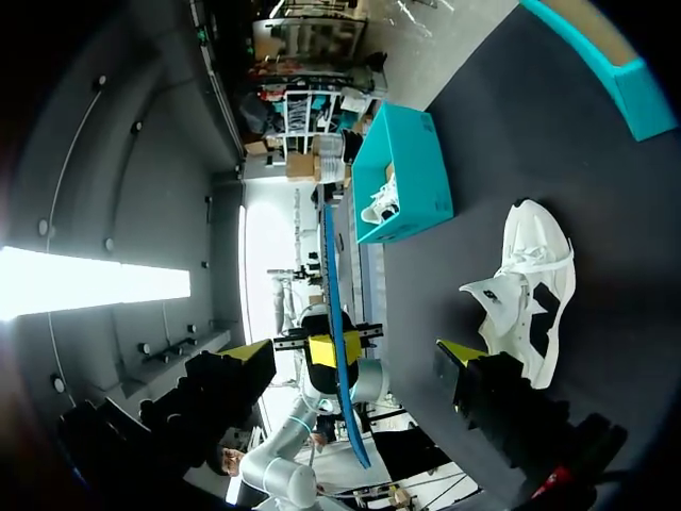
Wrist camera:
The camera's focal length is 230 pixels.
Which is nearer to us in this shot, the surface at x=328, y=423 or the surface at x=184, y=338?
The surface at x=184, y=338.

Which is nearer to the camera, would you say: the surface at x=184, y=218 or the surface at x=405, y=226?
It's the surface at x=405, y=226.

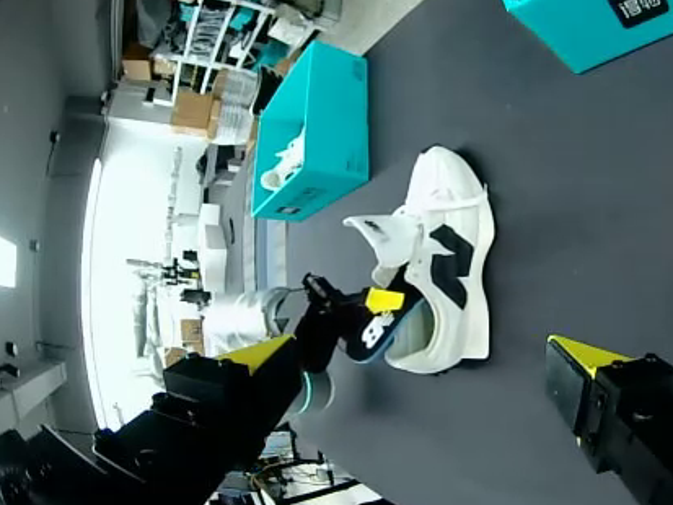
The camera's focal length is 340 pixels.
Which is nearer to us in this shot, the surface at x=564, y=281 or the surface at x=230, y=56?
The surface at x=564, y=281.

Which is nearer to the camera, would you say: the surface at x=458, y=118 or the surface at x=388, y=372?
It's the surface at x=458, y=118.

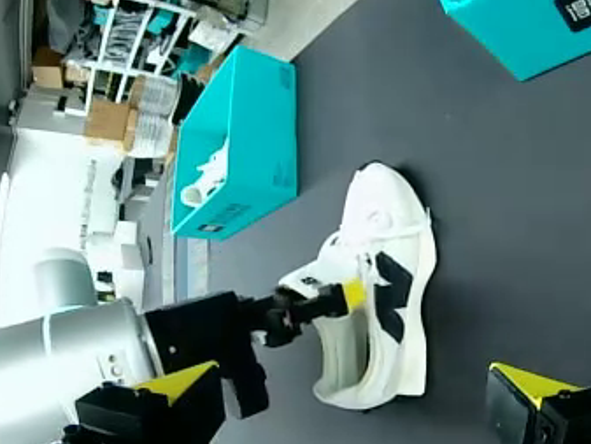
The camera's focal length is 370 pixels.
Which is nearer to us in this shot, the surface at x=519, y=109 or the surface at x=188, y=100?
The surface at x=519, y=109.

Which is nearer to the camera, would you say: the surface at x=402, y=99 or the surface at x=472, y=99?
It's the surface at x=472, y=99.

